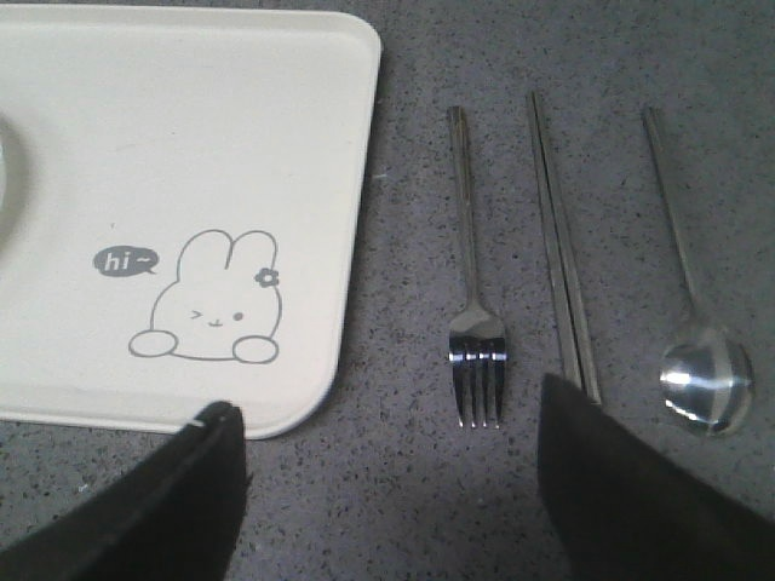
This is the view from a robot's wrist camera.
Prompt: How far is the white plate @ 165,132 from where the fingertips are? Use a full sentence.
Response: The straight-line distance between the gripper tips and the white plate is 11.1 inches.

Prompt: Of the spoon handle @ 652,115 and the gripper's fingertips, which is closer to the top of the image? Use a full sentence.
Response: The spoon handle @ 652,115 is nearer the top of the image than the gripper's fingertips.

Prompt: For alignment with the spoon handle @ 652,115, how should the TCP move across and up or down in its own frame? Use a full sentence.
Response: Move the gripper 5.7 inches to the right and 1.5 inches up.

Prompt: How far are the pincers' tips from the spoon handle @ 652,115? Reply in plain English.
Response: Straight-line range from the fingertips to the spoon handle @ 652,115: 11.3 inches.

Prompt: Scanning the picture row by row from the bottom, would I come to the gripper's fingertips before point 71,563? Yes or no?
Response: No.

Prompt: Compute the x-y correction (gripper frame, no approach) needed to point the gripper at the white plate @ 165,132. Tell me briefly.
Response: Shift 5.1 inches to the left and 1.1 inches up.

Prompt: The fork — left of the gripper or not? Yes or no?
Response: No.

